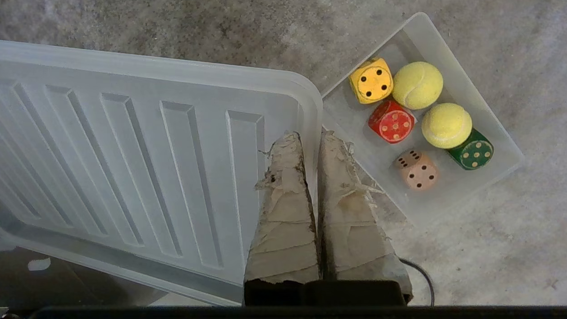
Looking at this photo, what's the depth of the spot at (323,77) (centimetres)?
about 42.7 cm
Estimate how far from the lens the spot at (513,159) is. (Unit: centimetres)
about 40.2 cm
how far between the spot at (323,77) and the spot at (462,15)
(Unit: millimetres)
about 201 mm
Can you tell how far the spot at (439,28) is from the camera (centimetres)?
about 39.4 cm
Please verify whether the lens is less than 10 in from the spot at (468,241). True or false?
false
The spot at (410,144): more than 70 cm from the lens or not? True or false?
false
